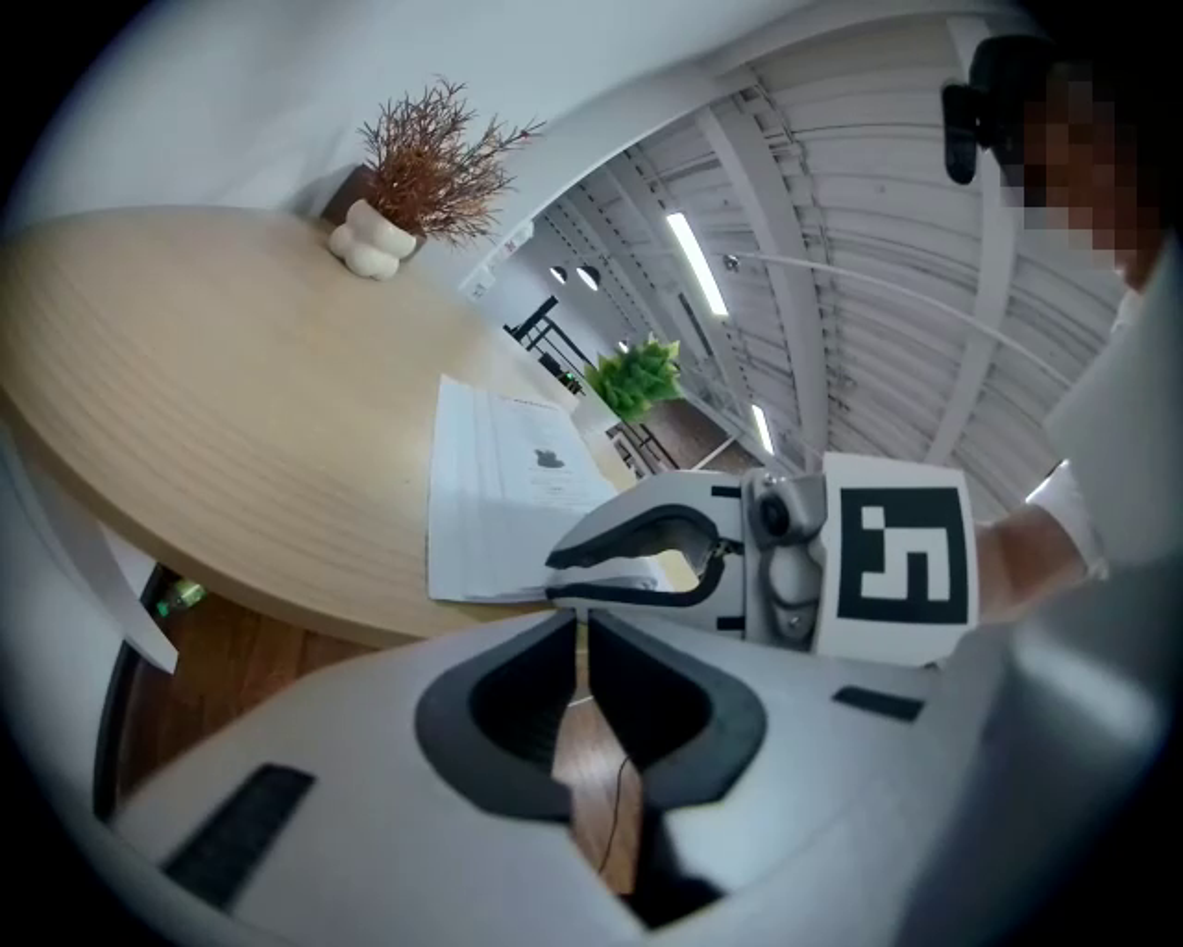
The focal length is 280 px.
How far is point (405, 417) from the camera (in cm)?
19.2
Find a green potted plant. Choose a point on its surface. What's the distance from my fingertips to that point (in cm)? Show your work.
Where the fingertips would meet: pixel (609, 600), depth ≈ 11.0 cm
Green potted plant: pixel (638, 376), depth ≈ 59.5 cm
Forward = object depth - fingertip depth = 59.5 - 11.0 = 48.5 cm
Right of the fingertips ≈ 9.8 cm
Down from the fingertips ≈ -26.5 cm
Distance = √(forward² + right² + down²) = √(48.5² + 9.8² + (-26.5)²) = 56.1 cm
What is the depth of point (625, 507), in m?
0.156
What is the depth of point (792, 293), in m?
1.821
